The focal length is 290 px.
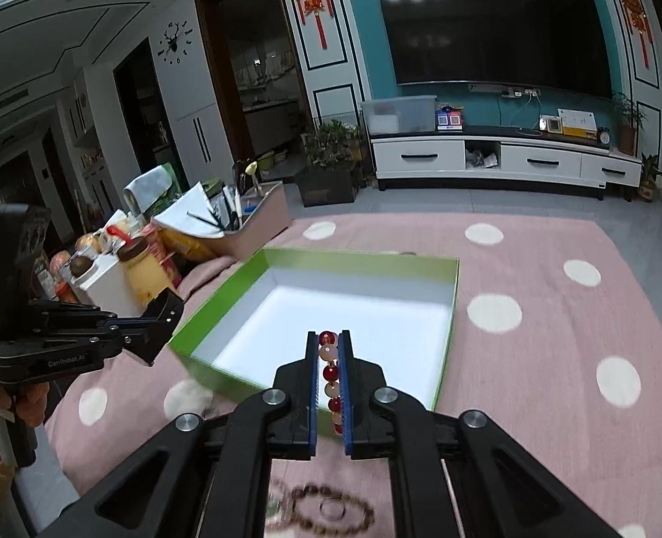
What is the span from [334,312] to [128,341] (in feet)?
0.860

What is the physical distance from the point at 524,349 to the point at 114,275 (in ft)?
2.048

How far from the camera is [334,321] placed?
0.365 m

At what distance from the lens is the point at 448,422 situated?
6.7 centimetres

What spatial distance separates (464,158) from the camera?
62.07 inches

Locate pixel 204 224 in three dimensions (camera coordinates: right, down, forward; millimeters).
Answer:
(-242, -85, 513)

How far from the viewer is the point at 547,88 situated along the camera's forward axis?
4.043 ft

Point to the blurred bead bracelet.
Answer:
(330,513)

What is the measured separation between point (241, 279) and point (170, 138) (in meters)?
3.237

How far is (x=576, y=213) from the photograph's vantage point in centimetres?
122.2

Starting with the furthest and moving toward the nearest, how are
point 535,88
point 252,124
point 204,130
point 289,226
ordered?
point 252,124, point 204,130, point 535,88, point 289,226

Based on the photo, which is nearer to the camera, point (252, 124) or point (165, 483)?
point (165, 483)

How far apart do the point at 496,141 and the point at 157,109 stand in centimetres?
439.9

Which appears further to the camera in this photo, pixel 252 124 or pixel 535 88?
pixel 252 124

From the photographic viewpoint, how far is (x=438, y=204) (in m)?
1.610

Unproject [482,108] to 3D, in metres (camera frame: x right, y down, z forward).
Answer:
(1.058, -1.117, 1.583)

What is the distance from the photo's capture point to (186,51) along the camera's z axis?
1953mm

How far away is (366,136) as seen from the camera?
6.359 ft
